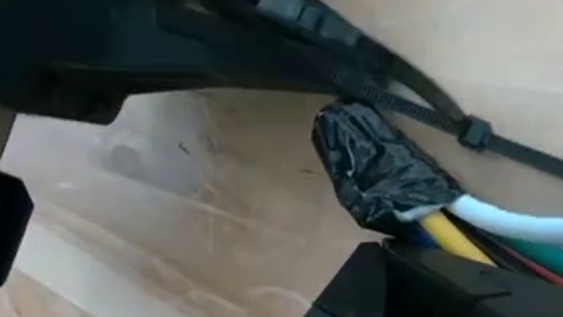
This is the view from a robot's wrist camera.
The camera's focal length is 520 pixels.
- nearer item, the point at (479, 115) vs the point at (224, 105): the point at (479, 115)
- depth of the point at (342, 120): 115 millimeters
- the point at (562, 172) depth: 96 millimeters
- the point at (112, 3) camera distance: 111 millimeters
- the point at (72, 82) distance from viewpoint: 118 millimeters
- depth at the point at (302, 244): 127 millimeters
